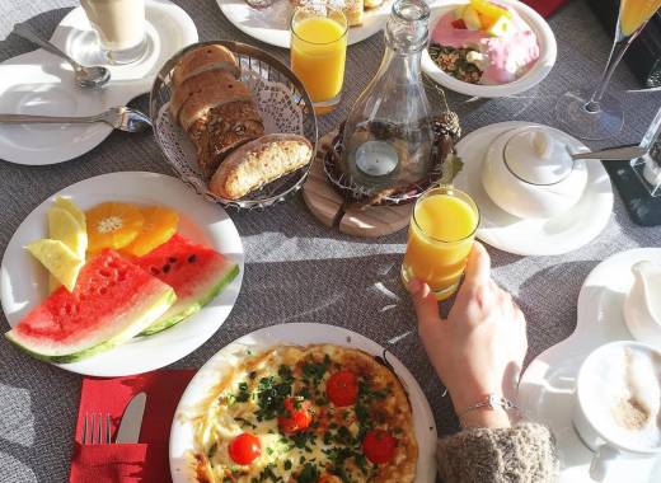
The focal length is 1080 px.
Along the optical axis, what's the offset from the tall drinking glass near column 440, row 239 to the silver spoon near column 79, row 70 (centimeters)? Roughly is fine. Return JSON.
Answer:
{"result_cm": 18}
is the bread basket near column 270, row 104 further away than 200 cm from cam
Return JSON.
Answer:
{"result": false}
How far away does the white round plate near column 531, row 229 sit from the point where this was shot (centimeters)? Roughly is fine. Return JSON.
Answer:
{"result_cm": 113}
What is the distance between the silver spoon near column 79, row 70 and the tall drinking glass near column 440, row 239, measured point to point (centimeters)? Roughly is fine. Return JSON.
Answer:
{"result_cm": 47}
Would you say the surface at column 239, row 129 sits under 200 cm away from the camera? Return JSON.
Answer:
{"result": true}
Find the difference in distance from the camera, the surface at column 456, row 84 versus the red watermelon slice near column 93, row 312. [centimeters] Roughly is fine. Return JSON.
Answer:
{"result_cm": 18}
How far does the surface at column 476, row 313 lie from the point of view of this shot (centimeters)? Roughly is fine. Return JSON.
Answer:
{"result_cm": 103}
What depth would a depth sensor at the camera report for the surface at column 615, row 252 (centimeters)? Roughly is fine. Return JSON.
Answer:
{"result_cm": 113}
